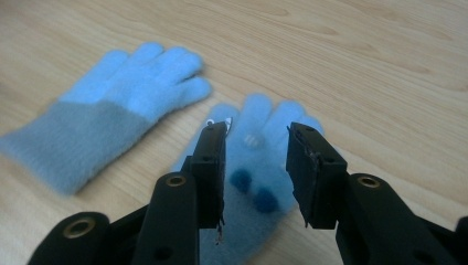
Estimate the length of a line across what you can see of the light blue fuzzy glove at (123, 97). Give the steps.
Actual size ≈ 12.4 cm
Edges: (29, 167), (188, 51)
Size in pixels = sqrt((188 - 29)^2 + (167 - 51)^2) = 197 px
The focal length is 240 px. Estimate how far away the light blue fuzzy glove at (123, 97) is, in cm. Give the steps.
Distance = focal length * actual size / size in pixels = 240 * 12.4 / 197 = 15.1 cm
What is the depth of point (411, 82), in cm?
19.7
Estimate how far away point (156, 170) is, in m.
0.15
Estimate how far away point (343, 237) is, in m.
0.06
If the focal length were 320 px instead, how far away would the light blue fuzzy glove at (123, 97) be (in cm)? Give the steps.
Distance = focal length * actual size / size in pixels = 320 * 12.4 / 197 = 20.1 cm
